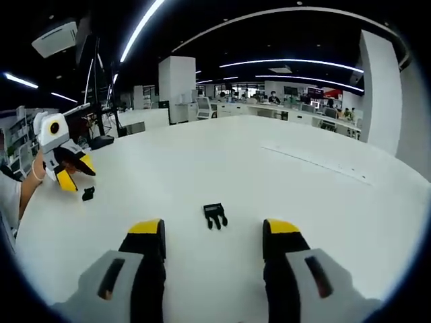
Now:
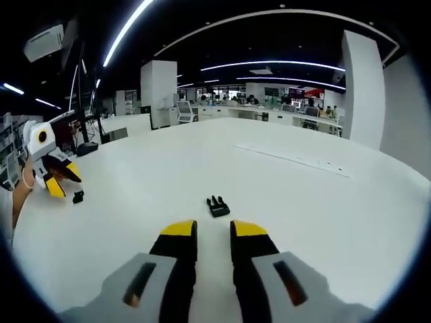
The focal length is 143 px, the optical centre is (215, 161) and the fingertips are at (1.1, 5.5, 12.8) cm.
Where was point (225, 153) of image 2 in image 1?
[248, 152]
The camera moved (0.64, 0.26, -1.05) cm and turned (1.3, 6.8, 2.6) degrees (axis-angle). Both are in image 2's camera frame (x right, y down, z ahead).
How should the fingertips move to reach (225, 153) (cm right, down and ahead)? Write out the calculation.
Same point in image 1: (248, 152)
Lens distortion: small
With the camera's turn undone = (248, 152) rotated by (-1.3, -6.8, -2.6) degrees = (230, 154)
Disparity in x = 230 - 225 = 5 px, too small to triangulate
Depth by eye ≈ 31.8 cm
Right of the camera ≈ 2.4 cm
Down from the camera ≈ -1.8 cm
Offset = (right, down, depth) - fingertips = (2.4, -1.8, 31.8) - (1.1, 5.5, 12.8) = (1.3, -7.3, 19.0) cm
Between the fingers? no
